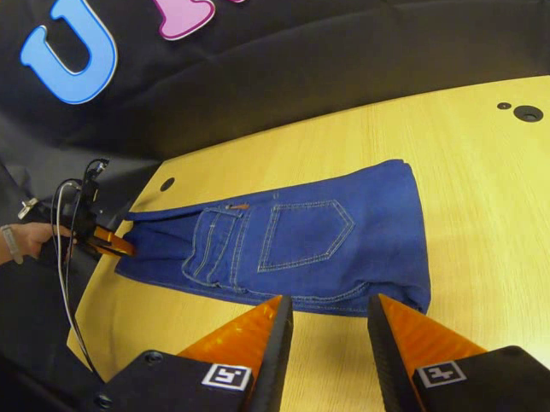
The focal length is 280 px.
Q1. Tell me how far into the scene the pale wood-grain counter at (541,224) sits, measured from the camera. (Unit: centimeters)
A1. 20.6 centimeters

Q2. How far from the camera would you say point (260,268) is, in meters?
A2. 0.362 meters

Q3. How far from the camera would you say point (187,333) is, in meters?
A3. 0.356 meters

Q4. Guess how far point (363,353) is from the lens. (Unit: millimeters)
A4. 234 millimeters

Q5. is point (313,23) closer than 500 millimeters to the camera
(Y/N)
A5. Y

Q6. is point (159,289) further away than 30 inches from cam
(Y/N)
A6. N

